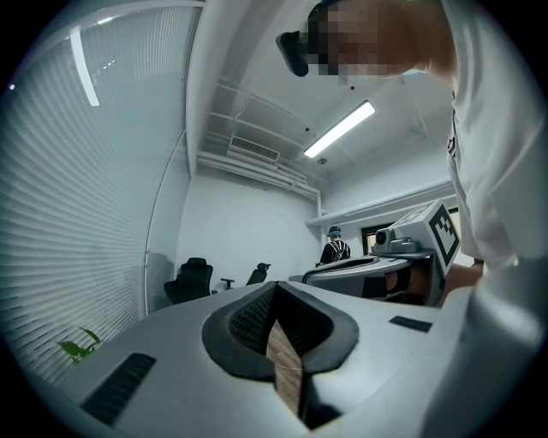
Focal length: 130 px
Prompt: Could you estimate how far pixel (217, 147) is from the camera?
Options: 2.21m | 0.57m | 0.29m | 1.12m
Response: 2.21m

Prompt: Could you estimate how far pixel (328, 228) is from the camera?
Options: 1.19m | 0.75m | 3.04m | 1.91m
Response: 3.04m

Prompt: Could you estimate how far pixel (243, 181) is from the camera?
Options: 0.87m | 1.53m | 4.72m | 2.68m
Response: 2.68m

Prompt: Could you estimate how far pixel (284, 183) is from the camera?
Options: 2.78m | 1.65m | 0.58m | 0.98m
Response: 2.78m

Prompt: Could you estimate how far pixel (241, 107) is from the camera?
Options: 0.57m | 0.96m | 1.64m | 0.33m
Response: 1.64m

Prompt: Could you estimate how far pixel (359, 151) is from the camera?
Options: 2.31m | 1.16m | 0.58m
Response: 2.31m

